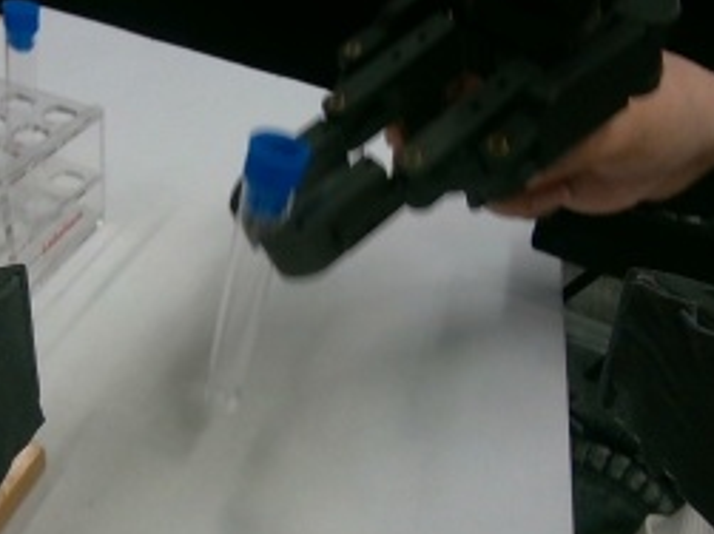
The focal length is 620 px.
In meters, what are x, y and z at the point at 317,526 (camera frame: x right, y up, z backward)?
(-0.016, -0.101, -0.238)

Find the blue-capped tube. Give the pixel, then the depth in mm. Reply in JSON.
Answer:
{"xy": [271, 177], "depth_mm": 165}

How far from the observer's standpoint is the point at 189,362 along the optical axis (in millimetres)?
282

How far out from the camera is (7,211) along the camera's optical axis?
245mm

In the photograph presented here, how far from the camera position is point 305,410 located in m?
0.279

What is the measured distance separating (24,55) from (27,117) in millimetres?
29

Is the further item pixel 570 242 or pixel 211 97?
pixel 211 97

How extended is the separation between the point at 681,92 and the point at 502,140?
104 millimetres

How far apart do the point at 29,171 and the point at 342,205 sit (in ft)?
0.608

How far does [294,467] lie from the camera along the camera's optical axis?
25.5cm

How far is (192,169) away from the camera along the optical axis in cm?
40.8

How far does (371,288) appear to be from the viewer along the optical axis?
356 millimetres

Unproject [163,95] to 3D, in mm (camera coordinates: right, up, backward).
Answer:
(-155, 138, -478)

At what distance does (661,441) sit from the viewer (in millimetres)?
87

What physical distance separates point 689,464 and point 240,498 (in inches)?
7.46

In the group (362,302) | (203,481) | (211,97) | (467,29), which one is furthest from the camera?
(211,97)

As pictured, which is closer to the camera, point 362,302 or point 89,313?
point 89,313

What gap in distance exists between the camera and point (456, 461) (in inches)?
11.04
